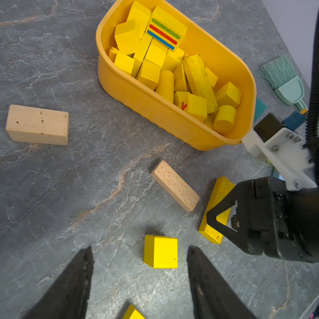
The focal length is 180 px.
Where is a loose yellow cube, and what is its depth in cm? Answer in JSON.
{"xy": [160, 252], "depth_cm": 20.1}
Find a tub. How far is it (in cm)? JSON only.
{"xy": [155, 111], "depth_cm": 24.3}
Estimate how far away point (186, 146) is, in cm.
29.3
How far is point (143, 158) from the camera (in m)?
0.26
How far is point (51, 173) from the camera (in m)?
0.21
